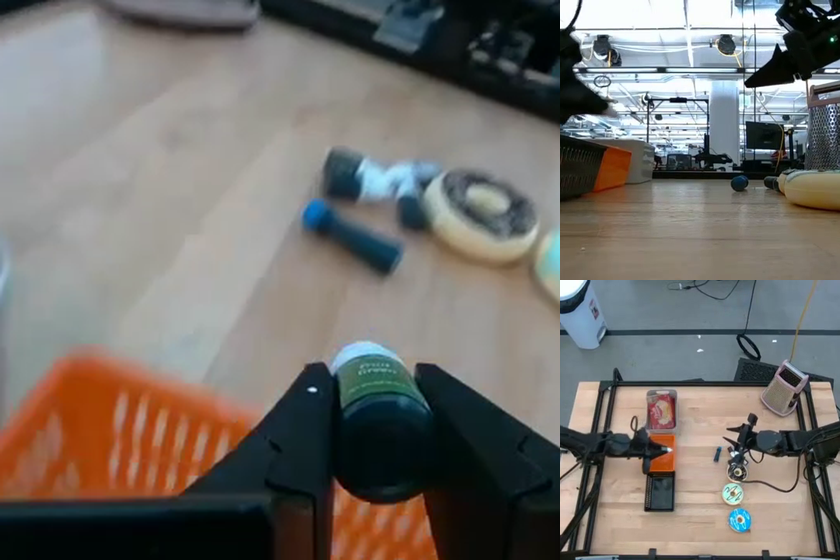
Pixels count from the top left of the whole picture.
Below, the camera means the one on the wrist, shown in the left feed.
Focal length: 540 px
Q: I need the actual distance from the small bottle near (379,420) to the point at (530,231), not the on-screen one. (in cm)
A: 31.2
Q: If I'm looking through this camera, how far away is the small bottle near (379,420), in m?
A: 0.080
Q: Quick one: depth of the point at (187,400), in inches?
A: 6.7
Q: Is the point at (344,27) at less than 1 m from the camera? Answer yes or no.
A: Yes
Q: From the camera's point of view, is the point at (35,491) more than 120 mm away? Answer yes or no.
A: Yes
